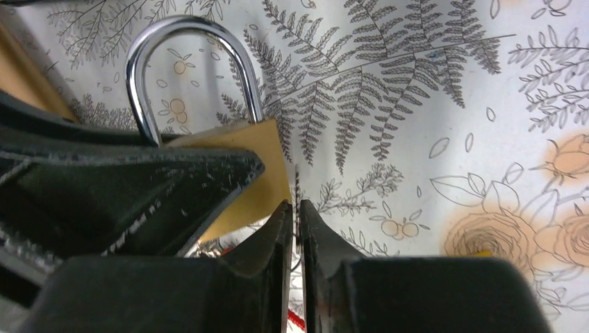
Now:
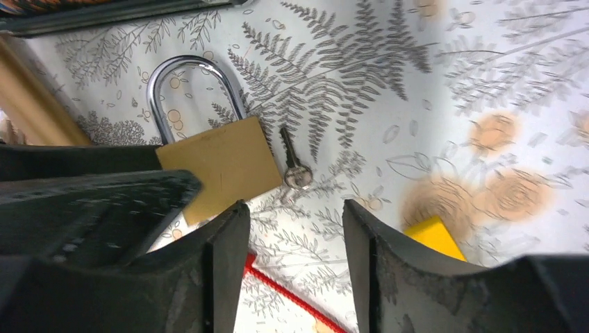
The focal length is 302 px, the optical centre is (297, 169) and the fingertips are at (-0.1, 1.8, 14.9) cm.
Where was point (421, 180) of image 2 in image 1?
[472, 207]
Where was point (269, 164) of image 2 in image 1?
[286, 173]
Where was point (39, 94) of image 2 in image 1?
[26, 70]
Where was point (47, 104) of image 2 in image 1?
[34, 82]
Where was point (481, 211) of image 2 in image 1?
[547, 252]
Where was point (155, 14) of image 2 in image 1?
out of view
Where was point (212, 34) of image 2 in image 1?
[225, 10]
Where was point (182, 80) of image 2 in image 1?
[188, 64]
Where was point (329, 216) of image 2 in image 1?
[353, 239]
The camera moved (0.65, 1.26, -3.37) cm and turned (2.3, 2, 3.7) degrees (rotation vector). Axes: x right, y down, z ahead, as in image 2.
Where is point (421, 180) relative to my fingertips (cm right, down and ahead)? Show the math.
Same point in image 1: (472, 207)
Lens distortion: small
Without the rotation = (472, 207) rotated by (-2.3, -2, -3.7) degrees = (461, 208)
Disparity in x = 461 - 421 = 40 px
Pixels from centre = 461 - 297 = 164 px
Depth = (focal length × move right - pixels from centre × move ahead) / disparity = (302 × 0.65 - 164 × (-3.37)) / 40 = (196.3 - (-552.68)) / 40 = 748.98 / 40 = 18.7 cm
Right of the camera = (x - centre x) × depth / focal length = (421 - 297) × 18.7 / 302 = 7.7 cm
Down from the camera = (y - centre y) × depth / focal length = (180 - 169) × 18.7 / 302 = 0.7 cm
From the fingertips = (right, down, depth) - fingertips = (7.7, 0.7, 18.7) - (-0.1, 1.8, 14.9) = (7.8, -1.1, 3.8) cm
Is that point where the fingertips would close? no
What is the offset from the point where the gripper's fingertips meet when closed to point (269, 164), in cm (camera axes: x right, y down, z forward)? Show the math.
Same point in image 1: (286, 173)
Lens distortion: small
Without the rotation = (286, 173) rotated by (-2.3, -2, -3.7) degrees = (276, 186)
Disparity in y = 186 - 164 = 22 px
Pixels from centre = 186 - 169 = 17 px
Depth = (focal length × move down - pixels from centre × move ahead) / disparity = (302 × 1.26 - 17 × (-3.37)) / 22 = (380.52 - (-57.29)) / 22 = 437.81 / 22 = 19.9 cm
Right of the camera = (x - centre x) × depth / focal length = (269 - 297) × 19.9 / 302 = -1.8 cm
Down from the camera = (y - centre y) × depth / focal length = (164 - 169) × 19.9 / 302 = -0.3 cm
From the fingertips = (right, down, depth) - fingertips = (-1.8, -0.3, 19.9) - (-0.1, 1.8, 14.9) = (-1.7, -2.1, 5.0) cm
Is that point where the fingertips would close? no
